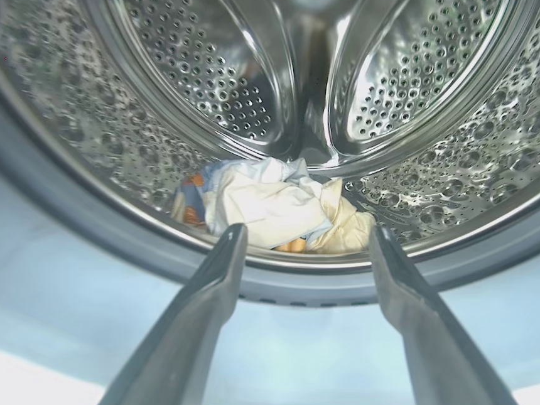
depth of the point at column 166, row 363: 6.3 cm.
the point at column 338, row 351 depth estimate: 16.1 cm.
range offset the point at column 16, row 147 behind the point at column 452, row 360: 11.4 cm.
